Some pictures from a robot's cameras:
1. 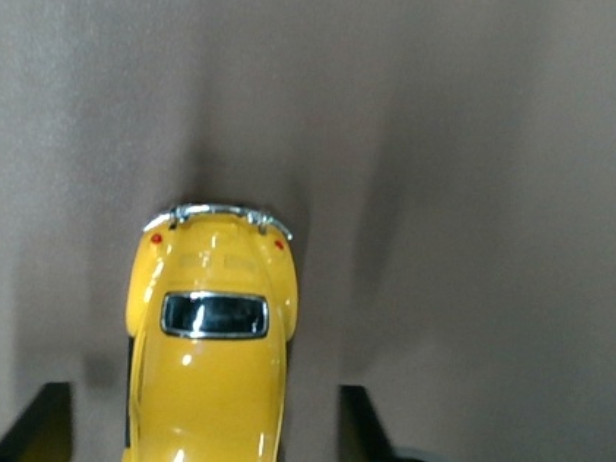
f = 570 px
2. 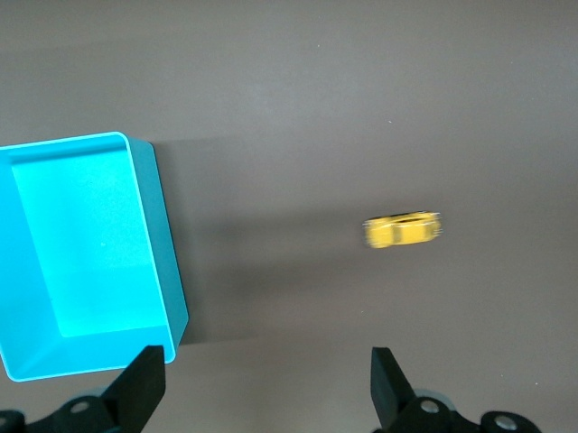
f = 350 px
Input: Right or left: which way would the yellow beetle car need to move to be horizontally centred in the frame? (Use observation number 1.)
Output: Right.
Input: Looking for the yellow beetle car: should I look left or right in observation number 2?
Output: Right.
